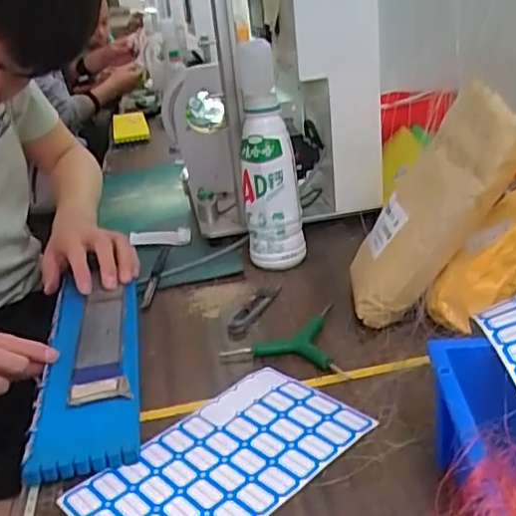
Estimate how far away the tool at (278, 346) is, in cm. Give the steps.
Edge pixels: (219, 353), (321, 329)
Physical span across the view ≈ 9.6 cm
Apparent span = √((321 - 219)² + (353 - 329)²) = 105 px
Focal length ≈ 620 px
Depth = focal length · physical span / apparent span = 620 · 9.6 / 105 = 56.7 cm
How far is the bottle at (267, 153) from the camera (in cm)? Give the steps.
Edge pixels: (252, 38), (281, 270)
Physical span across the view ≈ 27.1 cm
Apparent span = √((281 - 252)² + (270 - 38)²) = 234 px
Depth = focal length · physical span / apparent span = 620 · 27.1 / 234 = 71.8 cm
